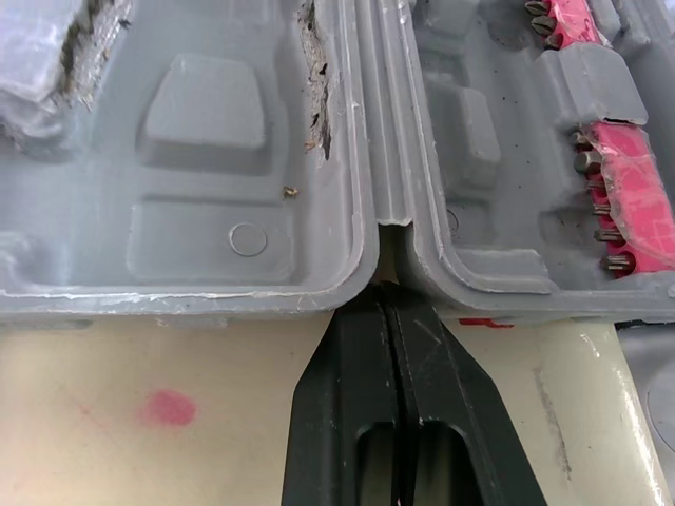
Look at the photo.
By my estimate, the hinge notch near <389, 235> is 0.085m from the camera.
Along the camera's viewing axis, point <606, 240> is 0.110m out.
Measured from the camera, the farther of point <554, 250> and point <380, 162> is point <554, 250>.
The photo places point <578, 488> at a depth of 0.100m.
From where the picture was taken, point <244, 467> is about 0.085m away.
The photo places point <81, 162> at a depth of 0.086m.
Measured in 3D, the distance from point <578, 488> to point <20, 271> is 0.129m.
